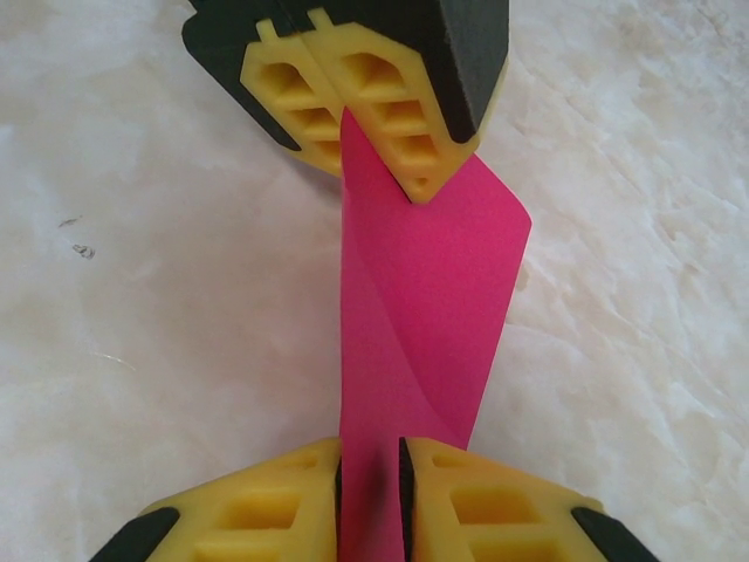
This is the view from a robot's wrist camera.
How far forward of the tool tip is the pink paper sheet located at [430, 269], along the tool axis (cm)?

Approximately 6.1 cm.

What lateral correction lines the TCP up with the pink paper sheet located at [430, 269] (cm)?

Roughly 1.7 cm right.

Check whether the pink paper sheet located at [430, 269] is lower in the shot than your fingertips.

No.

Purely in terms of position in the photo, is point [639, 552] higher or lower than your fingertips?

In the photo, point [639, 552] appears lower than the fingertips.

